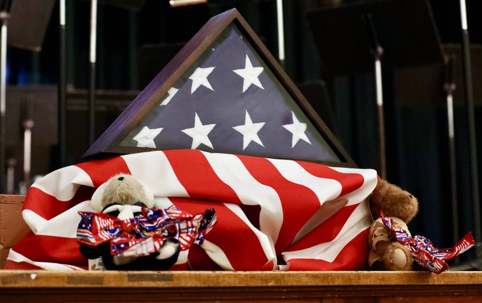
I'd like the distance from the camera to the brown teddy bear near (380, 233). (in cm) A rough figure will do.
approx. 213 cm

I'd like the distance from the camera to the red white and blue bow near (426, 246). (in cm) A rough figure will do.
approx. 208 cm

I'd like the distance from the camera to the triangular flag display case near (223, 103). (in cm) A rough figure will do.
approx. 224 cm

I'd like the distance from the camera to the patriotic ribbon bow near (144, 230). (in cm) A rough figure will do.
approx. 183 cm

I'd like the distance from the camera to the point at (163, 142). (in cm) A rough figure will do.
approx. 214 cm

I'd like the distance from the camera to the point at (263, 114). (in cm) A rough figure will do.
approx. 228 cm

